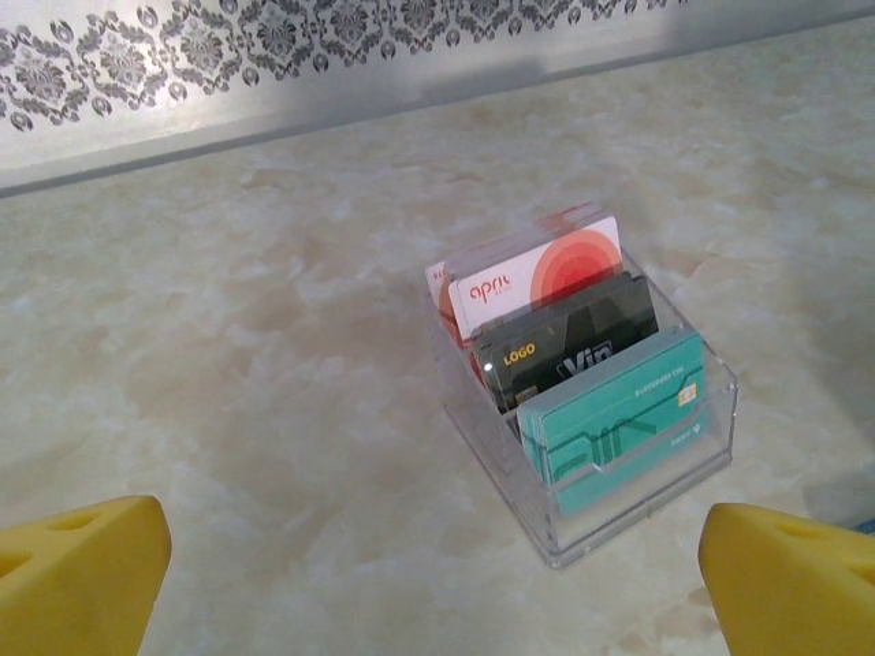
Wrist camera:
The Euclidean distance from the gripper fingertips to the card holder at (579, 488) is 14.2 cm.
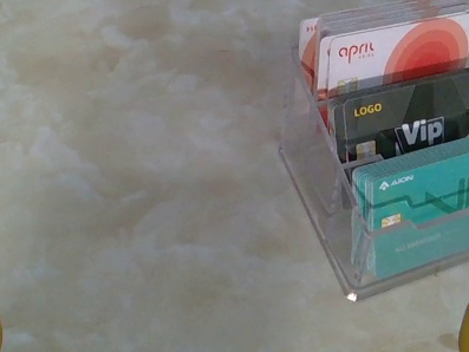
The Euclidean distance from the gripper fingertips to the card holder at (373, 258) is 15.0 cm.
